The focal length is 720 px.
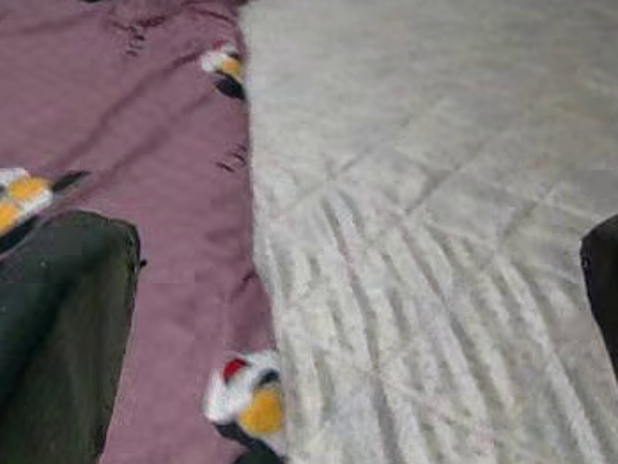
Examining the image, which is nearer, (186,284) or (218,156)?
(186,284)

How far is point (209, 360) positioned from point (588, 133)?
0.519 m

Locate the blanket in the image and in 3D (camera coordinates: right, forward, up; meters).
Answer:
(114, 137), at (-0.203, 0.748, 0.099)

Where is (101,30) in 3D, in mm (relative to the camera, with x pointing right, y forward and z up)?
(-266, 914, 259)

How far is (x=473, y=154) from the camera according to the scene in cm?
77.2

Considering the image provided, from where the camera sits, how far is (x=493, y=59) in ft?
3.125

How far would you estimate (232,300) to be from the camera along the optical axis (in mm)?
572

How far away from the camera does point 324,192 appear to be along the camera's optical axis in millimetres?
718

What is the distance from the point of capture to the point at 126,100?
80.4 cm

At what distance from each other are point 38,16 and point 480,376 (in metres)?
0.725

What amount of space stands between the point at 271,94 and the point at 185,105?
0.123 m

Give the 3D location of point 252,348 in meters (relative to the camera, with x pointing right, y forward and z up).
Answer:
(-0.042, 0.540, -0.086)

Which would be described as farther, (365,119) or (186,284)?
(365,119)

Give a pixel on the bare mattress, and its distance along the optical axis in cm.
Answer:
(539, 163), 75.6 cm

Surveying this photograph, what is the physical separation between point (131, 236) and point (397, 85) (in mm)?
828

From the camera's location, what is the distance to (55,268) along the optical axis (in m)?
0.077

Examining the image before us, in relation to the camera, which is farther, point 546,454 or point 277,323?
point 277,323

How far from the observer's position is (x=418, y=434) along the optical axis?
1.642 ft

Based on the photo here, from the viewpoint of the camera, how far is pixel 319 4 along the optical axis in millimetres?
1100
